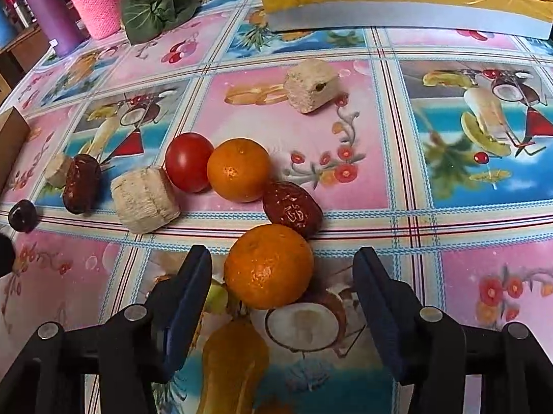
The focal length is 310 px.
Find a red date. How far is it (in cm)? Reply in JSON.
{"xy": [291, 208], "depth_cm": 13.7}
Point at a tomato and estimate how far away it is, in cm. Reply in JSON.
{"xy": [189, 161], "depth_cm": 16.0}
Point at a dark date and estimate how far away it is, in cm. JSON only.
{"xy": [82, 184], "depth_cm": 17.4}
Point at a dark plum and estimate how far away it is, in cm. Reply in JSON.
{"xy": [23, 216], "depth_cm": 17.8}
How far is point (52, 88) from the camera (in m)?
0.35
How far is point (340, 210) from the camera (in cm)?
14.9
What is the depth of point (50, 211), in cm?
19.4
